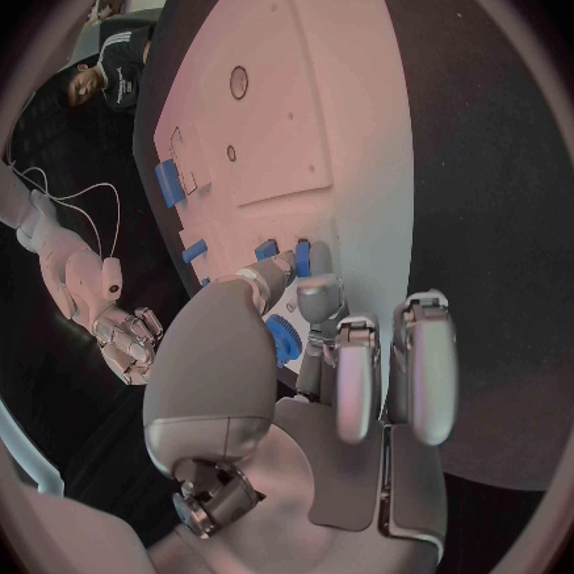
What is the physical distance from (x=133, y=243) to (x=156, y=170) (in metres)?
0.698

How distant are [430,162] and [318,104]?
0.231 ft

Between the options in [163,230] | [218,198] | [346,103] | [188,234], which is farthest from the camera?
[163,230]

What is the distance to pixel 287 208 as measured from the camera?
0.475ft

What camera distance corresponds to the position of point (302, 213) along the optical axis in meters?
0.133

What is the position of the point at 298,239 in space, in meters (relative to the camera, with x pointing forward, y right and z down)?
(0.146, 0.010, -0.031)

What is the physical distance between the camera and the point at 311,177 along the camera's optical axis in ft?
0.367

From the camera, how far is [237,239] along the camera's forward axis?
21.3 centimetres

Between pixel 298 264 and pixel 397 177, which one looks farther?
pixel 298 264

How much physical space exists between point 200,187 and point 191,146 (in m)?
0.043

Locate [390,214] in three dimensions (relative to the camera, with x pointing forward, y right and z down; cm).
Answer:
(9.6, 6.4, -3.6)

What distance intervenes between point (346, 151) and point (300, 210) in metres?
0.052

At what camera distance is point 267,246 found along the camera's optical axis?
156mm

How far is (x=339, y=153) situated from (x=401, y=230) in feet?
0.180

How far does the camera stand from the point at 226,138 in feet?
0.467

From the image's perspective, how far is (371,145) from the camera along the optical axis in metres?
0.085

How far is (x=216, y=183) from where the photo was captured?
0.191 m

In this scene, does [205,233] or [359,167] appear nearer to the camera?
[359,167]

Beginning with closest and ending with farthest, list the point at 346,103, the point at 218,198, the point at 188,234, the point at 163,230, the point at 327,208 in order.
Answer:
the point at 346,103 < the point at 327,208 < the point at 218,198 < the point at 188,234 < the point at 163,230

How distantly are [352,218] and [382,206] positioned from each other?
0.022m

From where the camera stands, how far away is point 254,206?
16.9 centimetres

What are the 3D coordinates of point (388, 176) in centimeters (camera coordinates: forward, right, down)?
(8.7, 5.9, -5.2)

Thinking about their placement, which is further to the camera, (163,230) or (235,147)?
(163,230)
